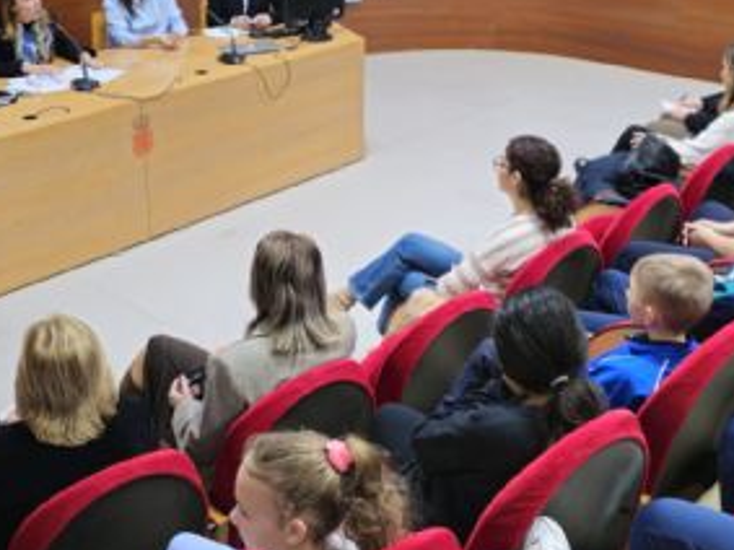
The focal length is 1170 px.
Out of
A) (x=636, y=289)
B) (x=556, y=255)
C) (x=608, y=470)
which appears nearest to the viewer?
(x=608, y=470)

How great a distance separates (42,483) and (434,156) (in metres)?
4.08

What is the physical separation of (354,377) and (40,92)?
2971mm

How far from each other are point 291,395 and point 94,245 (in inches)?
108

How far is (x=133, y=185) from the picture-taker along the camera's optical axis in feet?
16.8

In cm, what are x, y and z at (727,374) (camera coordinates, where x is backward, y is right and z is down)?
(-246, 75, 21)

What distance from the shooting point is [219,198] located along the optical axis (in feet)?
18.2

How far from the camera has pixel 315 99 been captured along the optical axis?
5.84m

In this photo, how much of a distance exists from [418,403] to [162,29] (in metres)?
3.66

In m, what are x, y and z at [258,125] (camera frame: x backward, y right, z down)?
(-5.61, -0.53, -0.72)

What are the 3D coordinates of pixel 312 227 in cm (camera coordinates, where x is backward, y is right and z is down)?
(-540, -25, -22)

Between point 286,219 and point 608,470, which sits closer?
point 608,470

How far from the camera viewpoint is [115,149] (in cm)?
499

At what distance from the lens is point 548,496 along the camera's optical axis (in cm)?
207

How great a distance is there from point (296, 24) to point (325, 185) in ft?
2.76

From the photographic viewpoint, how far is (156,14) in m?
6.00

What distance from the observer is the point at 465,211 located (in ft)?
18.2

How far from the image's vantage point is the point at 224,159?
5.51 m

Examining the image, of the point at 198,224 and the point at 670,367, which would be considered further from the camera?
the point at 198,224

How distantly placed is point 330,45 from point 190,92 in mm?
949

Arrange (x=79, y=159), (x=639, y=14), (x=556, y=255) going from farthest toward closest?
(x=639, y=14)
(x=79, y=159)
(x=556, y=255)

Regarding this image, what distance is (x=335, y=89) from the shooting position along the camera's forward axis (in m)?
5.94

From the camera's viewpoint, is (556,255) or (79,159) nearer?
(556,255)
